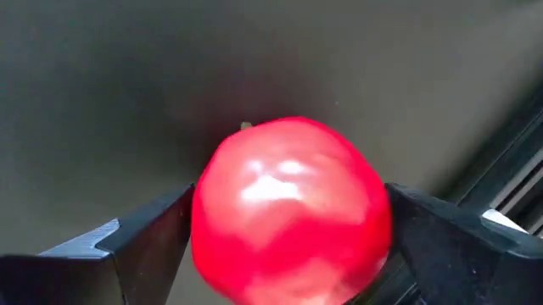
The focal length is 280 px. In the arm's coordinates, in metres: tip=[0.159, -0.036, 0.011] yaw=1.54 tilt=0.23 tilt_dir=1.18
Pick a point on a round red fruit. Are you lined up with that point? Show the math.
Round red fruit: pixel (288, 211)
Where the gripper would land: (297, 200)
Error right in the image: about -0.010 m
Error up in the image: about 0.014 m (measured in the arm's xy plane; from this camera angle, the point appears below the landing spot)
Image right, in the arm's axes = (cos(yaw), sin(yaw)) = (cos(1.54), sin(1.54)) = (0.031, 1.000)
Image up, in the arm's axes = (-sin(yaw), cos(yaw)) = (-1.000, 0.031)
Move = error right * image right + error up * image up = -0.010 * (0.031, 1.000) + 0.014 * (-1.000, 0.031) = (-0.014, -0.010) m
New position = tip + move = (0.159, -0.036) + (-0.014, -0.010) = (0.145, -0.046) m
Distance to move = sqrt((-0.014)^2 + (-0.010)^2) = 0.017 m
Lined up (within 0.02 m)? 0.017 < 0.02, so yes
